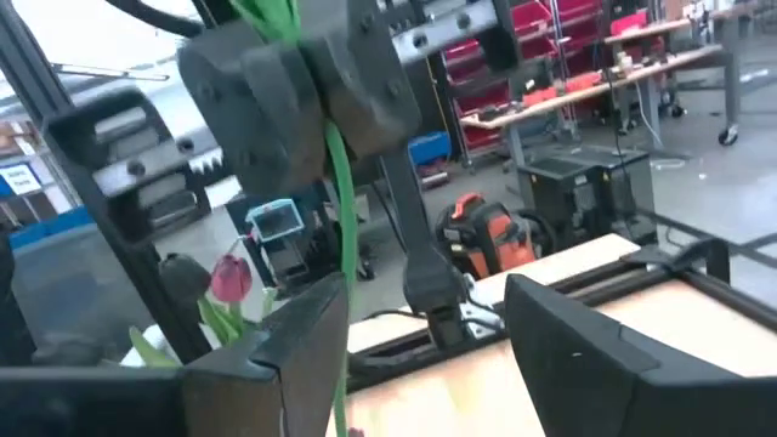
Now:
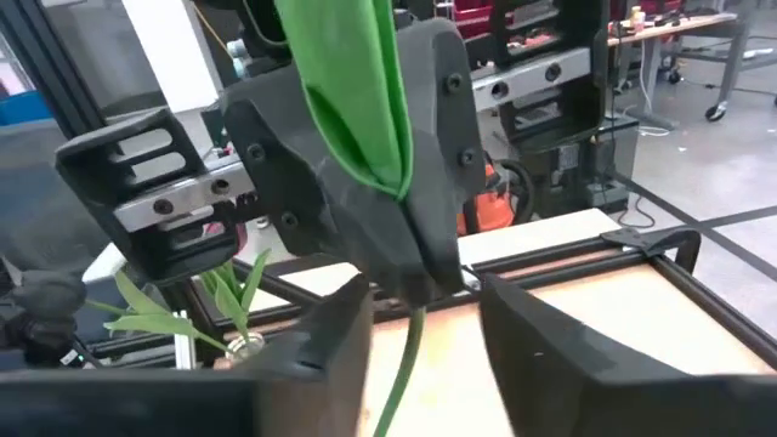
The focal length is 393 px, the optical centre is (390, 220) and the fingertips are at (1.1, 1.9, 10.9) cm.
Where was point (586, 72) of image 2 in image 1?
[495, 22]
